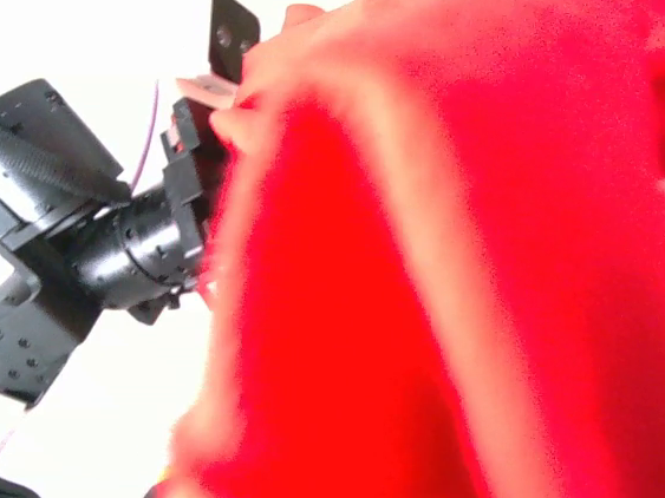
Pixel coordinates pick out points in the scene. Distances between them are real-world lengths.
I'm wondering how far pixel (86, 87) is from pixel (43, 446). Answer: 48.8 cm.
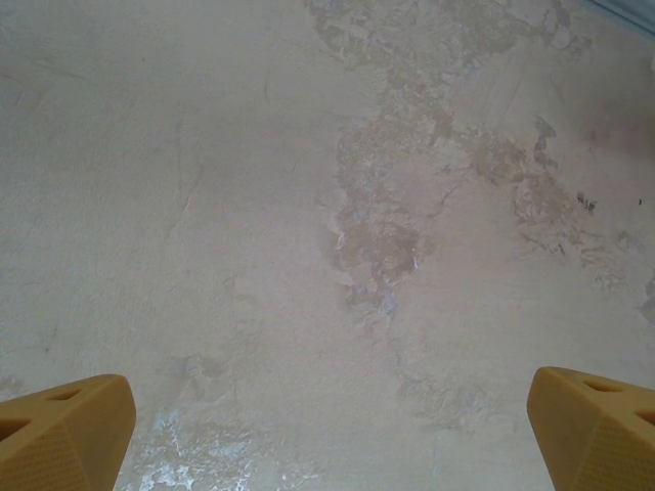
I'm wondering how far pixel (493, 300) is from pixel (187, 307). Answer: 26.2 cm.
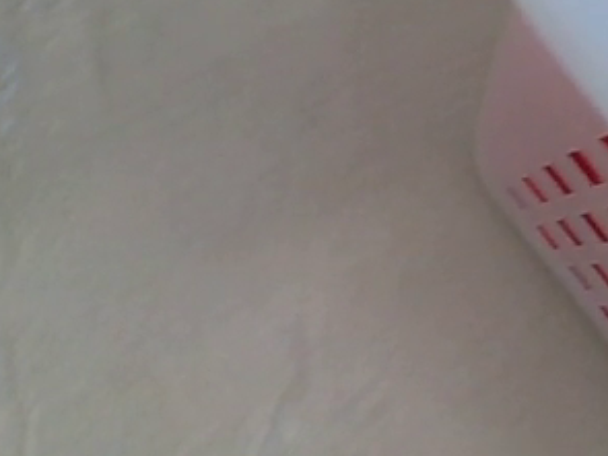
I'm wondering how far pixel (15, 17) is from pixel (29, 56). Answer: 1.0 cm.
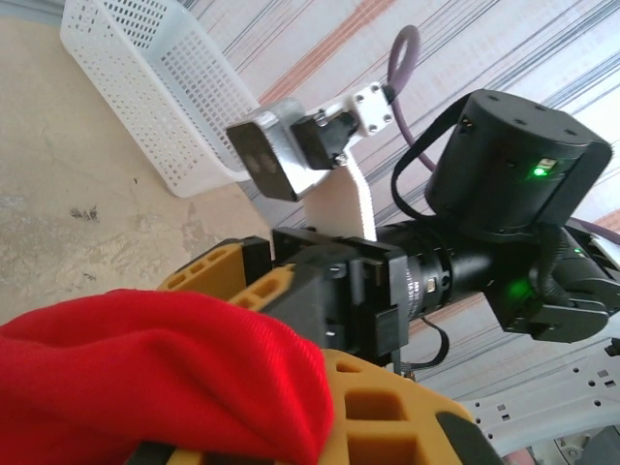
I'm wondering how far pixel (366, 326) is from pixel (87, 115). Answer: 47.7 cm.
